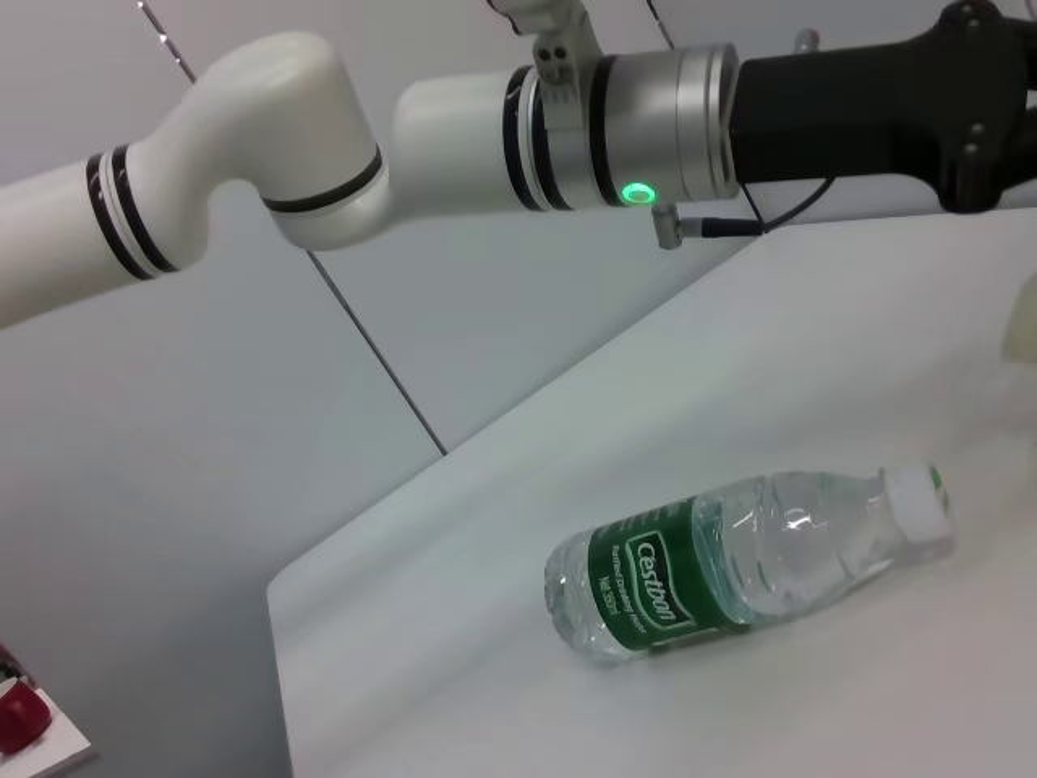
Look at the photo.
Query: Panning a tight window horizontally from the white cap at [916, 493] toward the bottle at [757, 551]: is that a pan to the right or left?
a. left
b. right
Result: a
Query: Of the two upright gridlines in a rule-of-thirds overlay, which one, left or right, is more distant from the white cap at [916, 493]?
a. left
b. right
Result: a
